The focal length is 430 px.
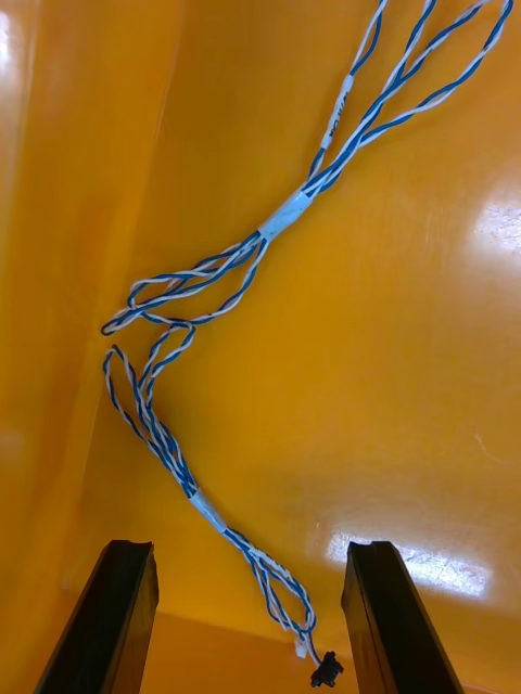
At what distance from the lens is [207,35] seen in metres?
0.119

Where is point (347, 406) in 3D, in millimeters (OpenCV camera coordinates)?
(35, 21, 154)

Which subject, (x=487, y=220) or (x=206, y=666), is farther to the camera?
(x=206, y=666)

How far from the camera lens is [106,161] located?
0.359 feet

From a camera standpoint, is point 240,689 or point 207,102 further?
point 240,689

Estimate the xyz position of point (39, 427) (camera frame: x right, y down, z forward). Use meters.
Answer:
(-0.060, 0.023, 0.121)

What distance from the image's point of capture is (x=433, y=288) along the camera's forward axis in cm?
14.0

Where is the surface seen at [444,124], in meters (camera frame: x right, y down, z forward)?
(0.057, -0.066, 0.125)

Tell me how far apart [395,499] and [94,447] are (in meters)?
0.118

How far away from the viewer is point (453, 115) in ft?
0.408

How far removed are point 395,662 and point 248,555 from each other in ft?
0.364

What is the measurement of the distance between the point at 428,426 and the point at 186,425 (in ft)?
0.292

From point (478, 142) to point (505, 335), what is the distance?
63 millimetres

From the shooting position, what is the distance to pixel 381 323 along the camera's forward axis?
0.475ft

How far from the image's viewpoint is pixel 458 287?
140 millimetres

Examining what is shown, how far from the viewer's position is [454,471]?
163mm

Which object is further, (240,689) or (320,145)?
(240,689)

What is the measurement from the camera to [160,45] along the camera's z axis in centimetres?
11.6

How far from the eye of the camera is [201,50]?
12.0 cm

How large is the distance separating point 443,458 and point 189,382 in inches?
3.91

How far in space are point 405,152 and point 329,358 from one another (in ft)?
0.226
